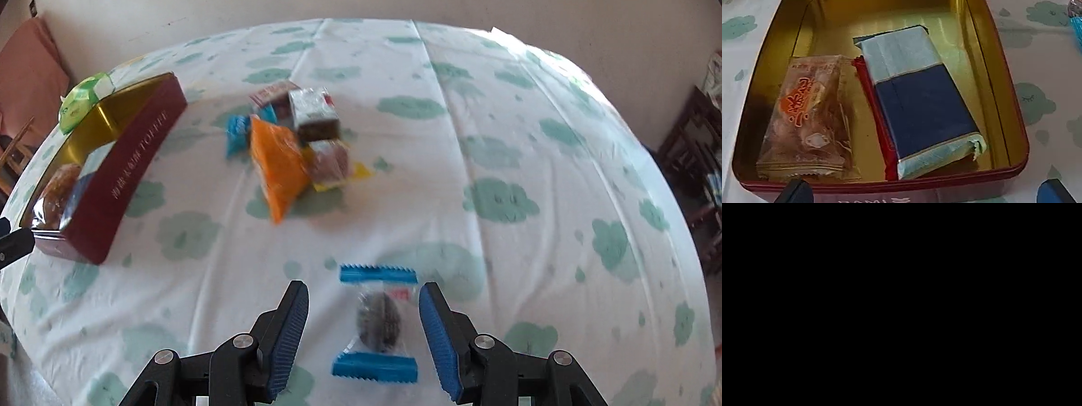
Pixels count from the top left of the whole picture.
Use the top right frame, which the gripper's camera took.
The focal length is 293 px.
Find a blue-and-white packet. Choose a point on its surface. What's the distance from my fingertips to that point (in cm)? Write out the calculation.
Where the fingertips would meet: pixel (924, 177), depth ~ 13.1 cm
Blue-and-white packet: pixel (923, 96), depth ~ 19.3 cm
Ahead = object depth - fingertip depth = 19.3 - 13.1 = 6.2 cm
Right of the fingertips ~ -0.1 cm
Down from the fingertips ~ -3.7 cm
Straight-line distance = sqrt(ahead**2 + right**2 + down**2) = sqrt(6.2**2 + (-0.1)**2 + (-3.7)**2) = 7.2 cm
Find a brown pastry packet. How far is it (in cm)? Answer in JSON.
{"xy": [809, 115], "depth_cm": 16.8}
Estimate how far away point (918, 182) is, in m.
0.144
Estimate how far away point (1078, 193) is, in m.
0.179
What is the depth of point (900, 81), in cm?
20.0
